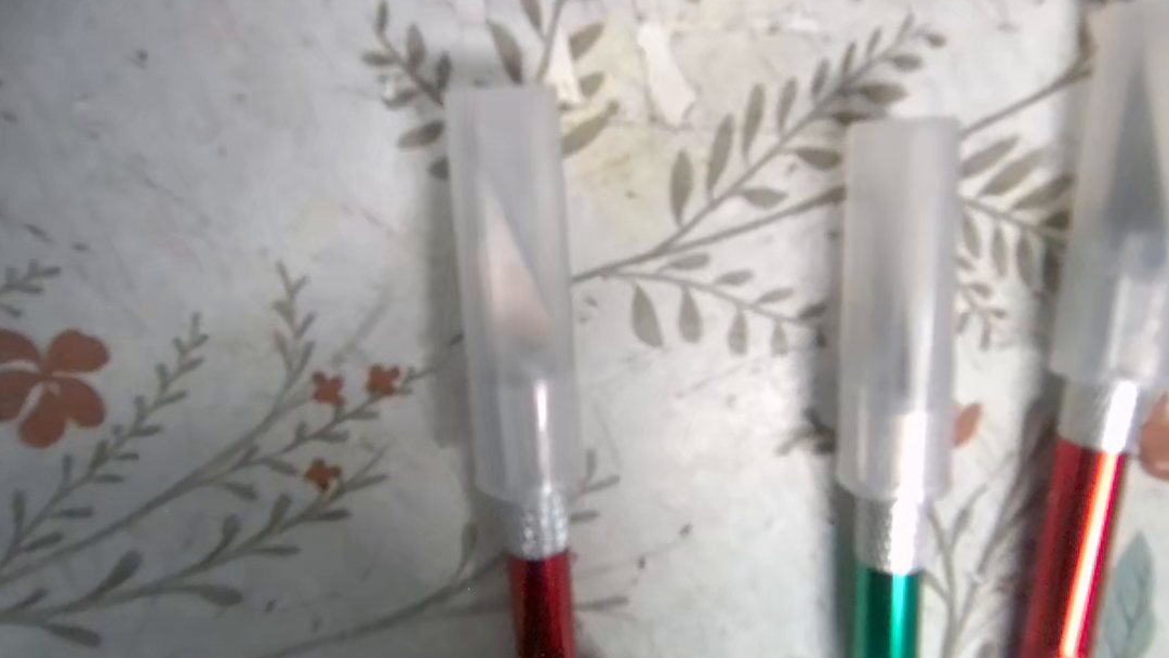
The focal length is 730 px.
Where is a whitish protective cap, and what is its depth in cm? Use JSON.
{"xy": [509, 410], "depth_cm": 8.0}
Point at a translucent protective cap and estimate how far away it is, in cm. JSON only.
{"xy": [1129, 167], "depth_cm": 8.1}
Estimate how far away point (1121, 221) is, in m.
0.08
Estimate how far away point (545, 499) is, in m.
0.08
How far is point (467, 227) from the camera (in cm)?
7.7
